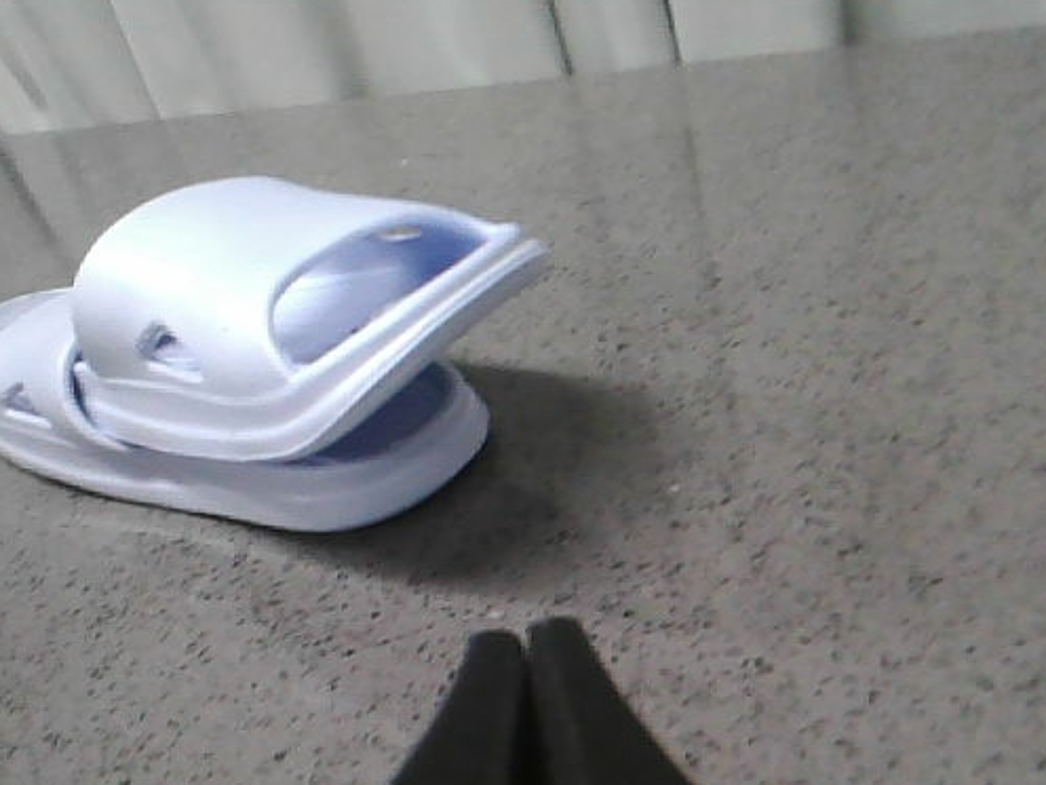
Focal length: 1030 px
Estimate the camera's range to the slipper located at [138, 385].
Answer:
Estimated at 29 centimeters.
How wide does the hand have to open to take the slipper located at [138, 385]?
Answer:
It's about 11 centimeters across.
